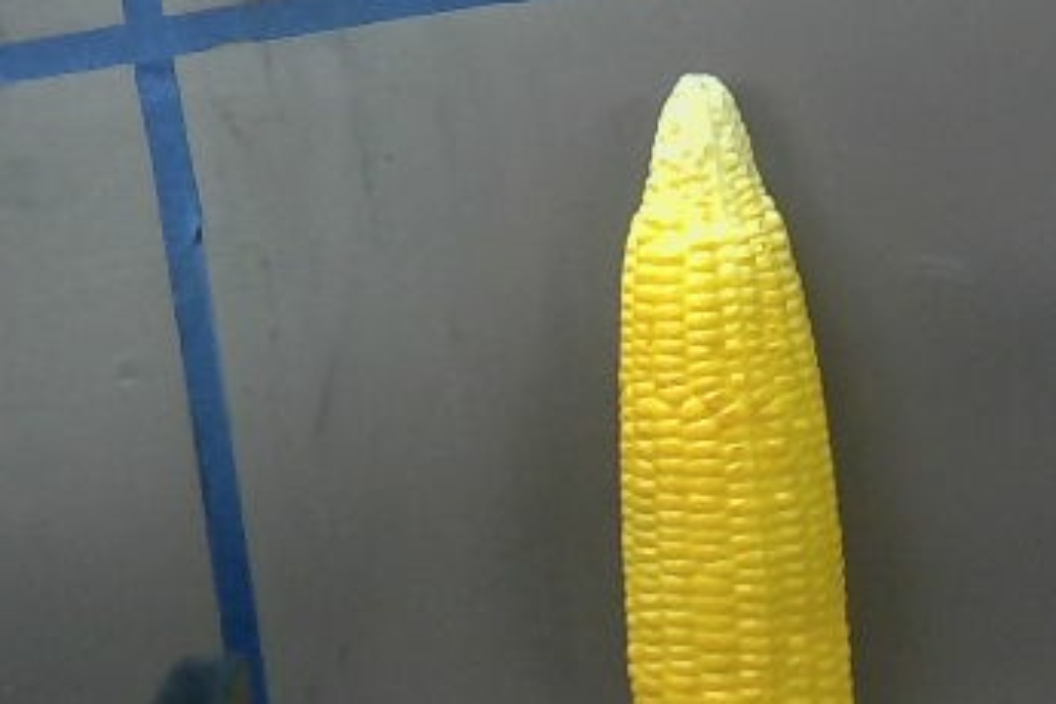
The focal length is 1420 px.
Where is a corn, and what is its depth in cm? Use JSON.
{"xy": [733, 576], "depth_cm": 30.3}
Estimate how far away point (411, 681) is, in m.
0.359
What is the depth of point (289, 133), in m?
0.354
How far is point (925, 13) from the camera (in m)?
0.336
